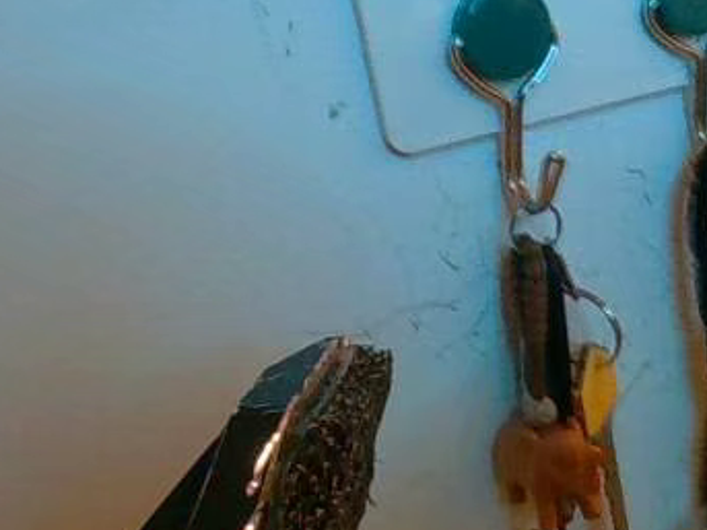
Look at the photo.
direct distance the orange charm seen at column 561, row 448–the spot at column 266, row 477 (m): 0.105
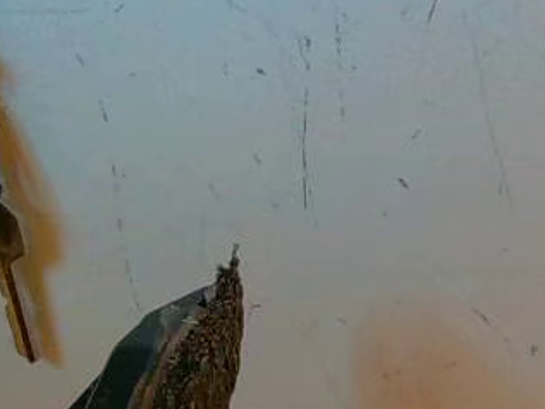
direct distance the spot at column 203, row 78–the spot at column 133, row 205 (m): 0.038
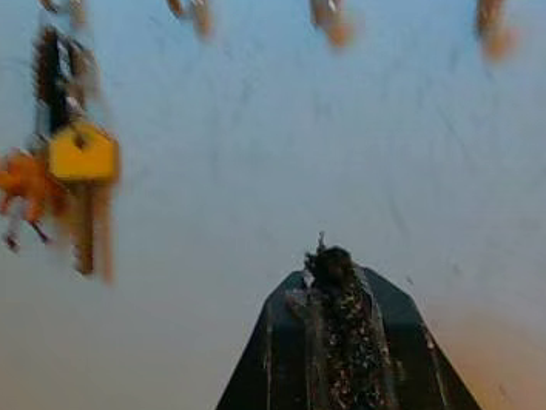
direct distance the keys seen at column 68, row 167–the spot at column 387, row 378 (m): 0.136
